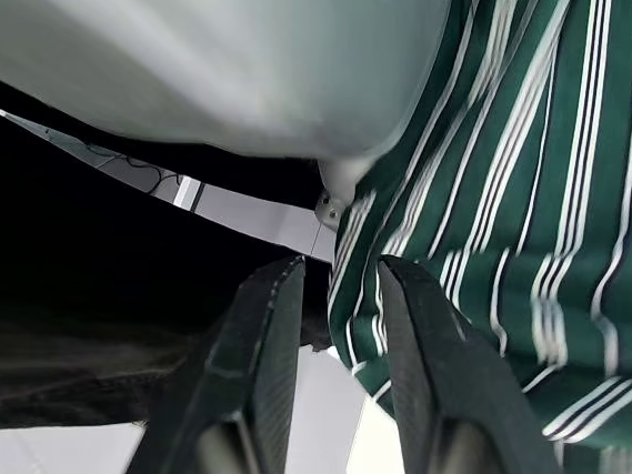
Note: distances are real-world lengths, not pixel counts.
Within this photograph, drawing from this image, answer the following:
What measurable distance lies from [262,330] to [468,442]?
0.039 metres

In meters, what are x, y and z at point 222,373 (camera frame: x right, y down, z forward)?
(-0.016, 0.023, 0.056)

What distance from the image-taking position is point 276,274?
3.17 inches

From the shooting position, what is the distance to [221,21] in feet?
0.448

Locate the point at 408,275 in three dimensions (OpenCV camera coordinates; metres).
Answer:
(0.022, 0.009, 0.078)

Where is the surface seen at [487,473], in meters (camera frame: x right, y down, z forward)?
(0.026, 0.035, 0.047)

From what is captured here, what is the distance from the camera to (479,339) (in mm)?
62

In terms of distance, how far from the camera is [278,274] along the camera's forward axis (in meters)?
0.081

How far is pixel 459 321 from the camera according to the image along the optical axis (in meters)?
0.066

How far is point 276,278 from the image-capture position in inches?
3.09

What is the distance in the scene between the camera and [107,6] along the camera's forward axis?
0.409ft

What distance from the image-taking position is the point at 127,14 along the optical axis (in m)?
0.128

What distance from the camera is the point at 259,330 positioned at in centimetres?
6.3
